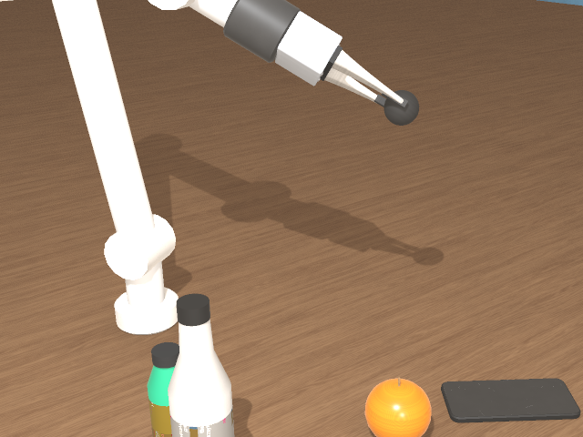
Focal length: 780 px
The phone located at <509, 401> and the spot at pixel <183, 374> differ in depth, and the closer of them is the spot at pixel <183, 374>.
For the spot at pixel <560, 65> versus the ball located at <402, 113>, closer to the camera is the ball located at <402, 113>.
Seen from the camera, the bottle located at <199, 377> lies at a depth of 0.714 meters.
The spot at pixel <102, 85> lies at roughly 0.995 meters from the camera.
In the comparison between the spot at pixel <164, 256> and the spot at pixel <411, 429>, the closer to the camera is the spot at pixel <411, 429>.
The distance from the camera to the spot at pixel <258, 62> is 2.860 meters.
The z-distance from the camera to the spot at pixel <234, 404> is 0.944 meters.
